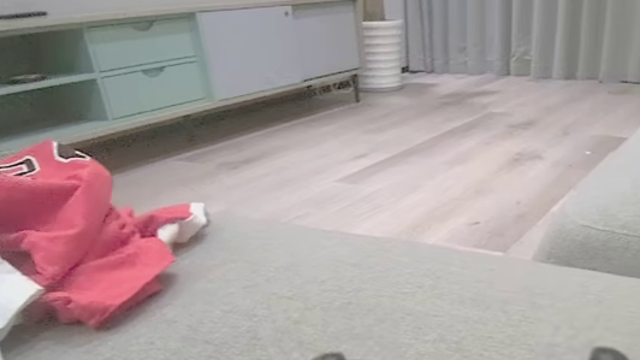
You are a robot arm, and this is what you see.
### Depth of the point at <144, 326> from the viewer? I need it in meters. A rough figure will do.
The camera is 0.39 m from the point at <144, 326>.

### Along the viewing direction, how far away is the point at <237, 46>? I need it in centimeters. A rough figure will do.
Maybe 273 cm.

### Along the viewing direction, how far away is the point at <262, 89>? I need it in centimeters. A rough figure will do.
It's about 287 cm away.

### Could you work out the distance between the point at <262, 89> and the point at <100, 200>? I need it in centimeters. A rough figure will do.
That's roughly 244 cm.

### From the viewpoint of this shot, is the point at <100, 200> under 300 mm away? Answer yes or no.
no

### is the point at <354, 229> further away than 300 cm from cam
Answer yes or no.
no

